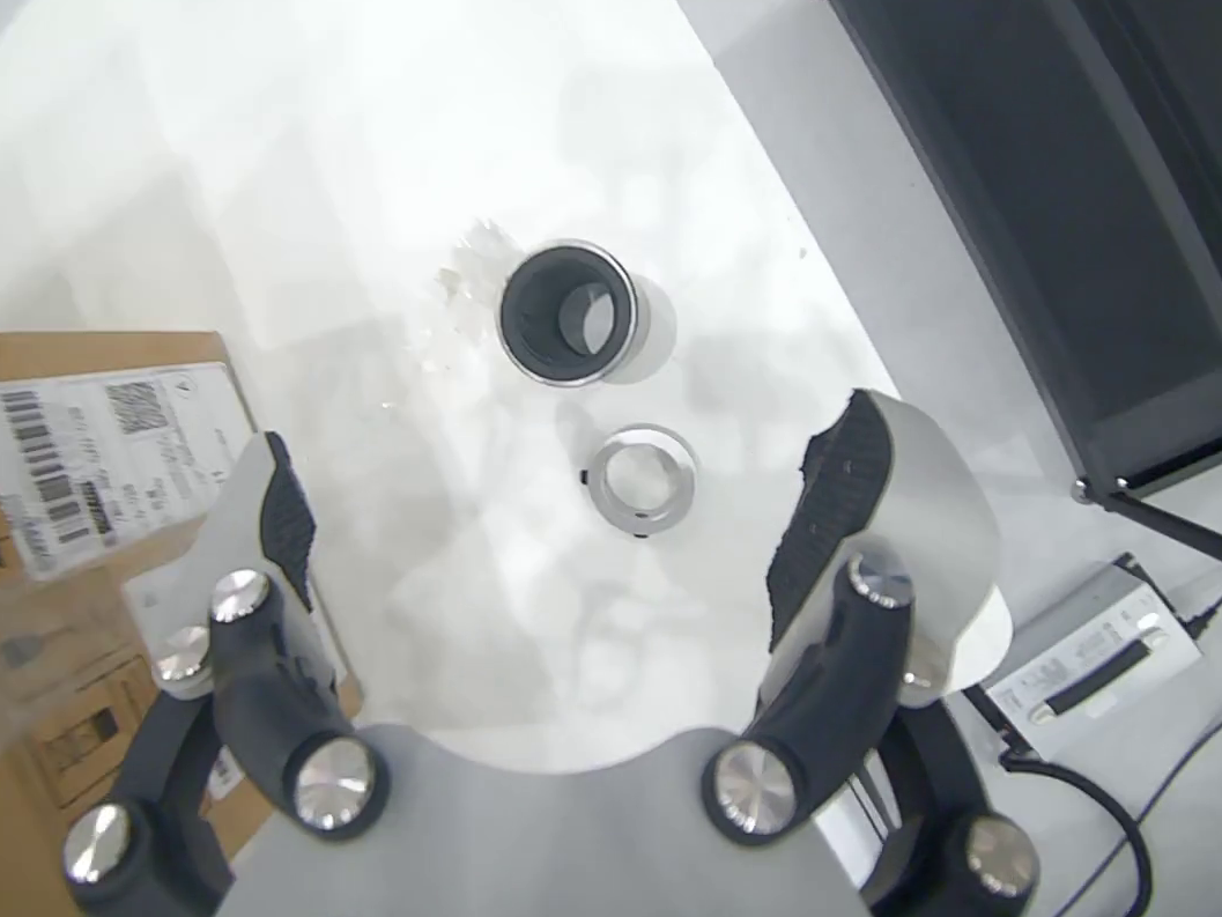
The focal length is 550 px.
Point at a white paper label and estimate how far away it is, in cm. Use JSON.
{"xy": [78, 466], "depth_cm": 21.5}
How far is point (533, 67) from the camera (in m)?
0.252
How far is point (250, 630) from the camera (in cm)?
7.6
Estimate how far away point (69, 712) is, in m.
0.182
